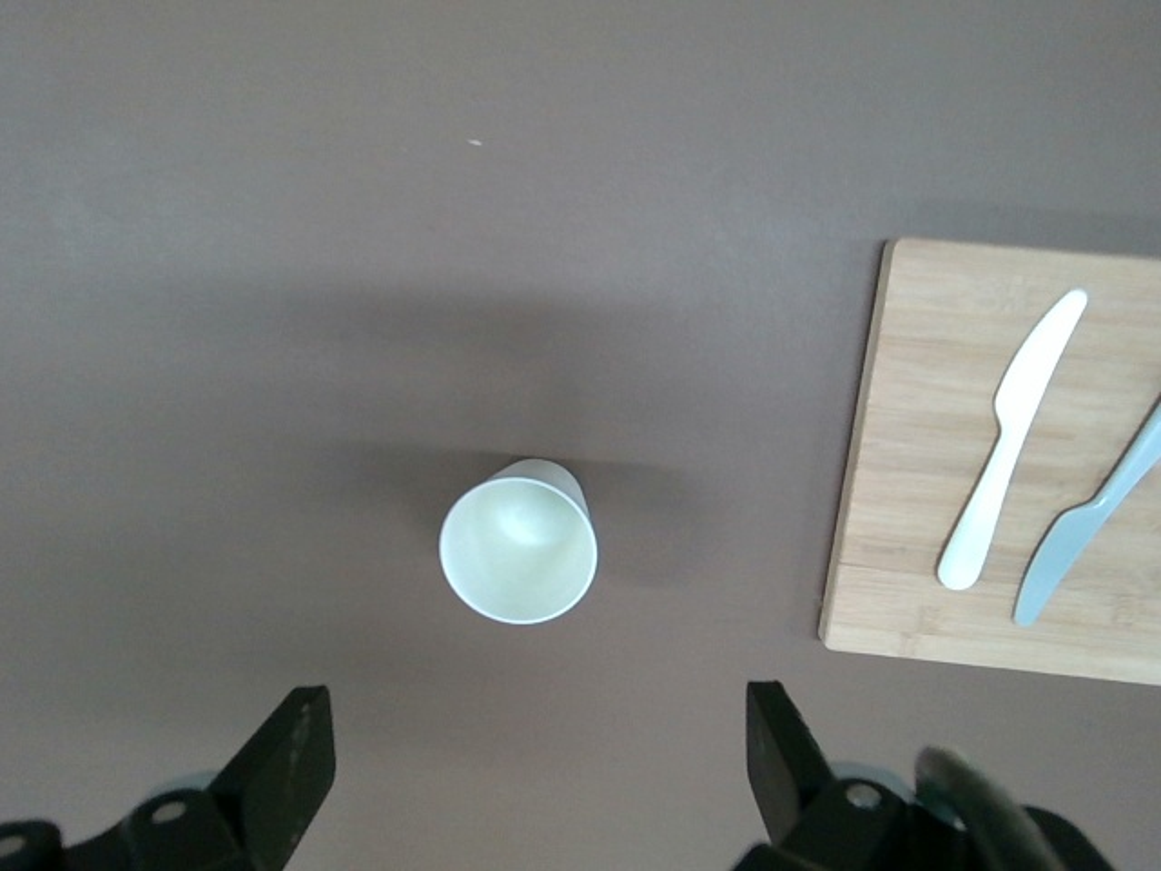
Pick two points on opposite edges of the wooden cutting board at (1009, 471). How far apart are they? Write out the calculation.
Actual span ≈ 23.5 cm
Edges: (989, 664), (1033, 251)
Span in pixels = √((1033 - 989)² + (664 - 251)²) = 415 px
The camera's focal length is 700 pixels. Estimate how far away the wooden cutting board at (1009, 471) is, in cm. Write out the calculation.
Depth = focal length · actual span / span in pixels = 700 · 23.5 / 415 = 39.6 cm
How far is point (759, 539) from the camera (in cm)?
41.6
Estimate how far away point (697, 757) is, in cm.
44.7
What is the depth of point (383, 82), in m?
0.376
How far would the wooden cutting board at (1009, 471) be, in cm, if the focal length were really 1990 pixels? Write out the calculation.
Depth = focal length · actual span / span in pixels = 1990 · 23.5 / 415 = 112.7 cm
